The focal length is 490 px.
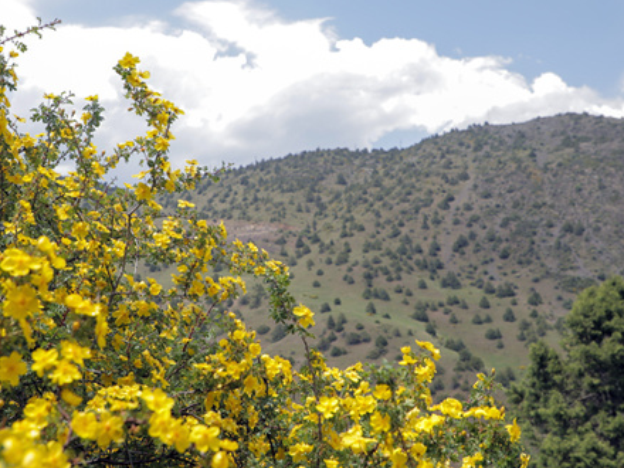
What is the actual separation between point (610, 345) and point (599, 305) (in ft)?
4.39

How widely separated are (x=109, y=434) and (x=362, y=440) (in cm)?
129

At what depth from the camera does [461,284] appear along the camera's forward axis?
239 ft

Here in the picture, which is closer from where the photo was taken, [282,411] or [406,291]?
[282,411]

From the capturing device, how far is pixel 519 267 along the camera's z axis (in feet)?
251

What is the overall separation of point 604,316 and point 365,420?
49.1 ft

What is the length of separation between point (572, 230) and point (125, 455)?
87846 millimetres

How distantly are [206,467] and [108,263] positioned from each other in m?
1.84

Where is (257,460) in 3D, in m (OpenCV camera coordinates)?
(-0.34, 1.42, 3.13)

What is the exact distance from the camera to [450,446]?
9.69 ft

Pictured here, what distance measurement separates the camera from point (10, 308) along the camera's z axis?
191cm

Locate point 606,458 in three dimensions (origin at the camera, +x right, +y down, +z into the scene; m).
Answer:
(7.76, 5.92, 13.17)

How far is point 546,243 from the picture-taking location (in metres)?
79.5

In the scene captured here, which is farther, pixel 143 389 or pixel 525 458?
pixel 525 458

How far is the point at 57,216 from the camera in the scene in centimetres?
397

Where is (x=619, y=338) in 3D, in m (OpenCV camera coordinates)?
(8.84, 3.00, 14.34)

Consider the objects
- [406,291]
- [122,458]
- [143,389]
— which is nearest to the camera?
[143,389]

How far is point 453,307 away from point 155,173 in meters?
66.4

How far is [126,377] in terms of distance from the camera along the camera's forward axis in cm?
301

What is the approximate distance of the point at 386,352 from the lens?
159ft

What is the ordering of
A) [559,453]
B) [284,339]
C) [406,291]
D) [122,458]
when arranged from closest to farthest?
[122,458] < [559,453] < [284,339] < [406,291]

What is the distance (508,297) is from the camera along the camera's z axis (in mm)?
69165
